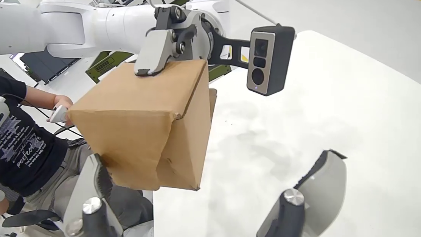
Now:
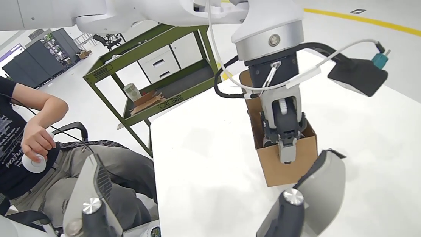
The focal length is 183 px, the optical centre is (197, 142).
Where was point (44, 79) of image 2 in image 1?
[60, 68]
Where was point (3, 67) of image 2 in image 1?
[21, 58]
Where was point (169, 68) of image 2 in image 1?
hidden
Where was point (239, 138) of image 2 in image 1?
[241, 144]
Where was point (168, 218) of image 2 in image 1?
[162, 230]
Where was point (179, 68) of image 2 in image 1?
hidden
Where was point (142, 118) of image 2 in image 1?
hidden
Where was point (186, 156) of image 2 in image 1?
hidden
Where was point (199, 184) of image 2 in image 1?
[195, 195]
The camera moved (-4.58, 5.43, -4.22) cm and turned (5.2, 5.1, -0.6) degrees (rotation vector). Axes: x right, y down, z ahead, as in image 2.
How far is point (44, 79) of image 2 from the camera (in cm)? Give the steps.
In image 1: (60, 68)
Lens distortion: too large to triangulate
Depth ≈ 384.7 cm
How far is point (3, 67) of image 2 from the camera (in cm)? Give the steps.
In image 1: (21, 58)
Lens distortion: too large to triangulate
Depth ≈ 345.1 cm
